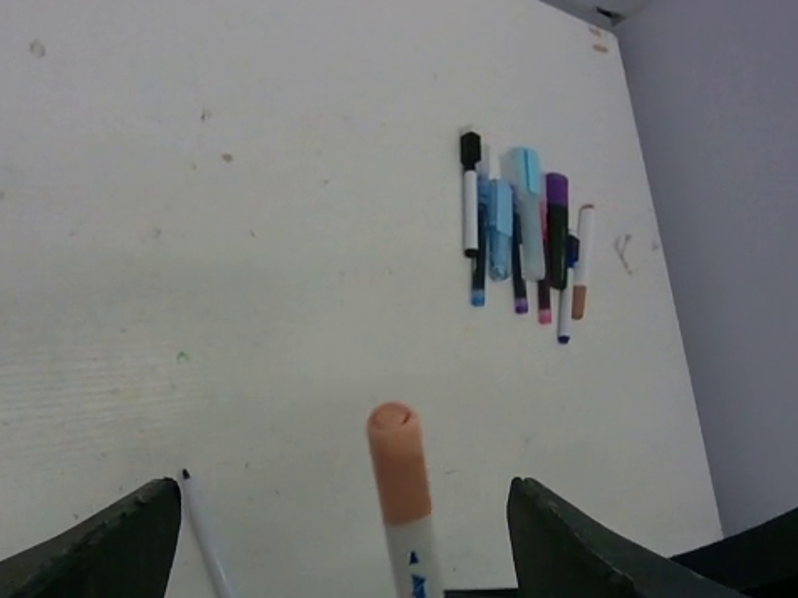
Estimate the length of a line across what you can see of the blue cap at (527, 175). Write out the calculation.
Actual size ≈ 4.1 cm
Opposite edges: (523, 148), (531, 193)
Apparent size = √((531 - 523)² + (193 - 148)²) = 46 px
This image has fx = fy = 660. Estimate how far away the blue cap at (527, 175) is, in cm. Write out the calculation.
Depth = focal length · actual size / apparent size = 660 · 4.1 / 46 = 58.8 cm
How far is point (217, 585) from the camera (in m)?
0.34
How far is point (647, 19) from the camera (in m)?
0.77
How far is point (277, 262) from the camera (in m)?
0.40
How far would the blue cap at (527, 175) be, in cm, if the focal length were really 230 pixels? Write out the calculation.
Depth = focal length · actual size / apparent size = 230 · 4.1 / 46 = 20.5 cm
